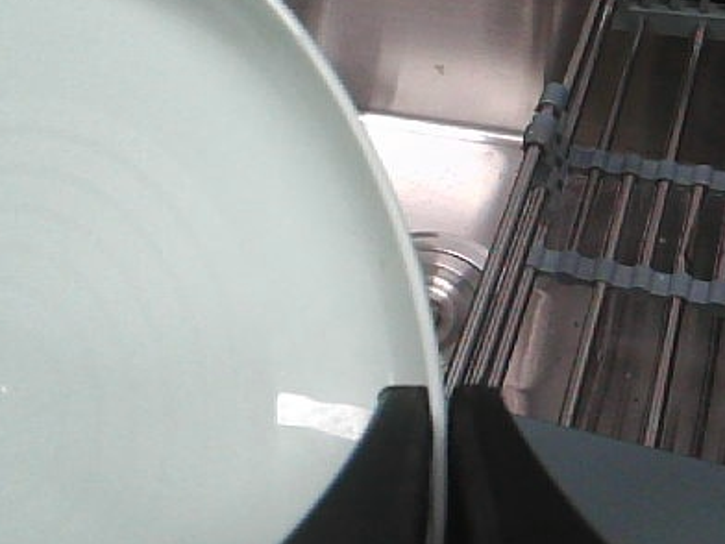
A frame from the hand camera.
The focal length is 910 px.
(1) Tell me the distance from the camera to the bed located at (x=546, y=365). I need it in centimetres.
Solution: No bed in view, so I can't say.
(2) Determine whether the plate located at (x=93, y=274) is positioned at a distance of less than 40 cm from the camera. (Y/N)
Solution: Y
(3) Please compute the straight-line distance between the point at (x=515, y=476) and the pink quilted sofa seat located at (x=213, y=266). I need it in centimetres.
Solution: I can't answer that: there isn't a pink quilted sofa seat in the photo.
